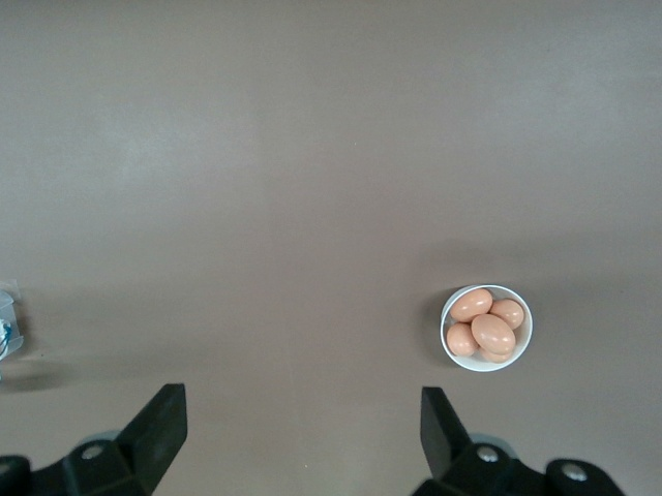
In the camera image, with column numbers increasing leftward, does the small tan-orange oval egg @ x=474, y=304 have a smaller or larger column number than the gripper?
smaller
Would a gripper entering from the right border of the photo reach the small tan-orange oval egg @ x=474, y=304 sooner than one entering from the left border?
yes
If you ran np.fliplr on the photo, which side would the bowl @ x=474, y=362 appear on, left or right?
left
